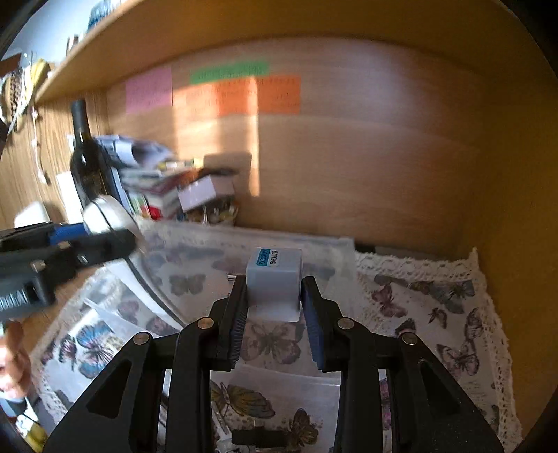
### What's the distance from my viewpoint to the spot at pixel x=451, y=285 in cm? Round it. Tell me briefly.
About 23 cm.

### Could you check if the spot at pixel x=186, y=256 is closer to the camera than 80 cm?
yes

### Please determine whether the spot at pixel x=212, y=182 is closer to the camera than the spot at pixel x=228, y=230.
no

